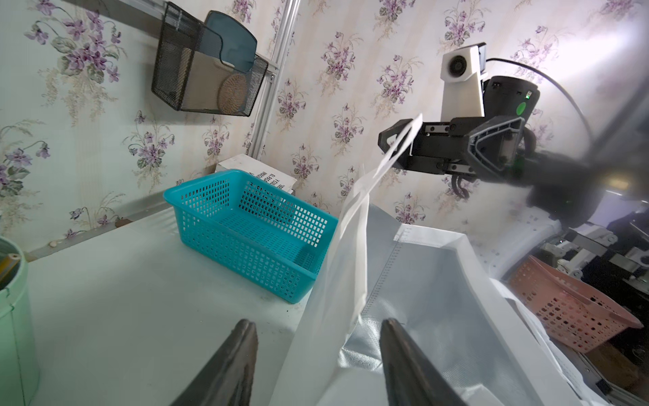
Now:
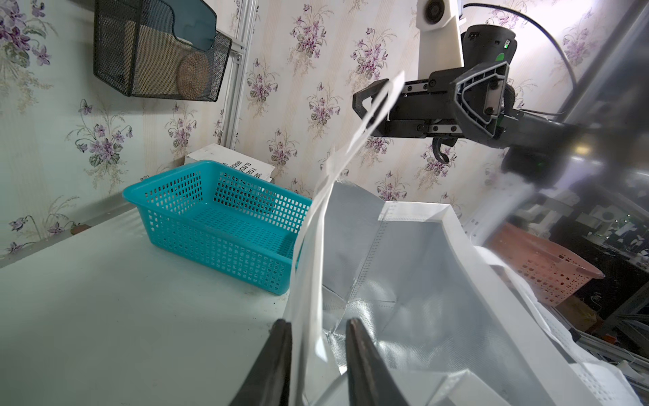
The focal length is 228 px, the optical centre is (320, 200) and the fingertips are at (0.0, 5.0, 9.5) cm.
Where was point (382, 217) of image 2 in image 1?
[397, 238]
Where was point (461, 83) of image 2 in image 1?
[475, 136]
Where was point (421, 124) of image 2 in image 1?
[440, 162]
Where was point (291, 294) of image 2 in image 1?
[311, 305]
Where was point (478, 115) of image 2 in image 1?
[492, 163]
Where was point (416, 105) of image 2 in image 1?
[437, 144]
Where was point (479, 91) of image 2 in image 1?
[493, 141]
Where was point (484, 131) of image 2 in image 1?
[498, 177]
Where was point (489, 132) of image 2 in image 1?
[503, 178]
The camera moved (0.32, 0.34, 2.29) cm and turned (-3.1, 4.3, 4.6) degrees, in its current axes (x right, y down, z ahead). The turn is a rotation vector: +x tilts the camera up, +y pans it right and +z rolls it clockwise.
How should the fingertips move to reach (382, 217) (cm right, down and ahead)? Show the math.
Same point in image 1: (397, 238)
Lens distortion: small
Without the rotation = (397, 238) rotated by (3.1, -4.3, -4.6) degrees = (380, 219)
Disparity in x = 380 - 382 = -2 px, too small to triangulate
Depth ≈ 27.6 cm
Right of the camera = (x - centre x) · depth / focal length = (382 - 320) · 27.6 / 228 = 7.5 cm
Down from the camera = (y - centre y) · depth / focal length = (217 - 200) · 27.6 / 228 = 2.1 cm
From the fingertips = (right, down, depth) - fingertips = (7.5, 2.1, 27.6) - (0.0, 5.0, 9.5) = (7.5, -2.9, 18.1) cm
Between the fingers? no
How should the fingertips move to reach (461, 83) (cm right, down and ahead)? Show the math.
Same point in image 1: (475, 136)
Lens distortion: small, but non-square pixels can throw off triangulation
Depth ≈ 18.4 cm
Right of the camera ≈ 11.5 cm
Down from the camera ≈ -8.9 cm
From the fingertips = (right, down, depth) - fingertips = (11.5, -8.9, 18.4) - (0.0, 5.0, 9.5) = (11.5, -13.9, 8.9) cm
Between the fingers? no
